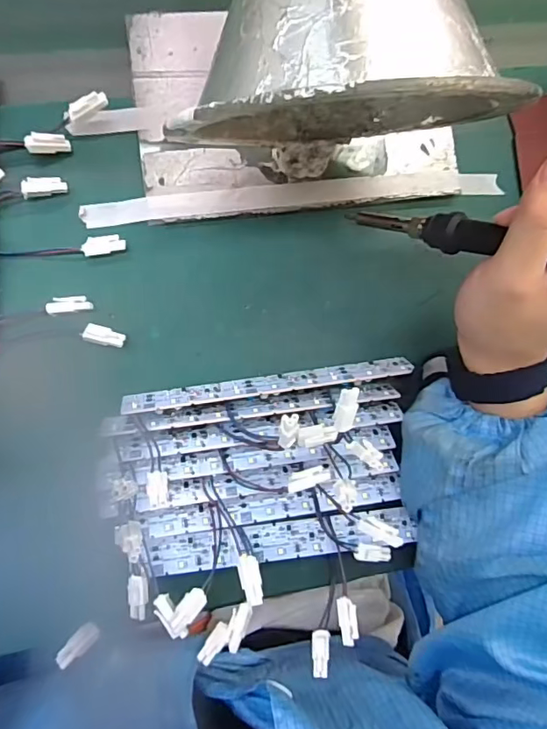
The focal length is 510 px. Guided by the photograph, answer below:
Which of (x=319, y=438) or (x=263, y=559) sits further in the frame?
(x=263, y=559)

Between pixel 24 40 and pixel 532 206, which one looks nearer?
pixel 532 206

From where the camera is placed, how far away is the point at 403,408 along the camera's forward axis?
1.131 feet

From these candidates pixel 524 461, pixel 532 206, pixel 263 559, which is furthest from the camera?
pixel 263 559

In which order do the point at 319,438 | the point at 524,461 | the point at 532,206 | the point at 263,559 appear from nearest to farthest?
the point at 532,206 → the point at 524,461 → the point at 319,438 → the point at 263,559

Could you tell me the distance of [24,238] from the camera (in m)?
0.328

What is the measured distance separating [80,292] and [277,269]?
13.0cm

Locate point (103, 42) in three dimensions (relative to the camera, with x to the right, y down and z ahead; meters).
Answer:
(-0.119, -0.227, 0.362)

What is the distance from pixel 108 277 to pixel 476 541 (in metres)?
0.280

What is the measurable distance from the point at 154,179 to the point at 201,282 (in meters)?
0.075

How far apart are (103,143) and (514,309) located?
0.897 feet

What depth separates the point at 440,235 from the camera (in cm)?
28.3

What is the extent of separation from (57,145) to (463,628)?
15.90 inches

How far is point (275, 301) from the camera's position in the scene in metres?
0.352

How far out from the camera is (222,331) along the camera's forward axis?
0.346 meters

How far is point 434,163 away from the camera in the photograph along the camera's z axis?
36.7 centimetres

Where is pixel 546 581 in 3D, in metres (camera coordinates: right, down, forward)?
(0.164, 0.130, 0.309)

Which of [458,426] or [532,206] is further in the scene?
[458,426]

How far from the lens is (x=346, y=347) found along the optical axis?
0.361 meters

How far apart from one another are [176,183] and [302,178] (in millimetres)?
85

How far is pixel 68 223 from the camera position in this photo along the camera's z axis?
0.334 metres

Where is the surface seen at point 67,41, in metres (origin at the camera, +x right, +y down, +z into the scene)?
(-0.144, -0.226, 0.360)

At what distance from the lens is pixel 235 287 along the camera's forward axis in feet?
1.140
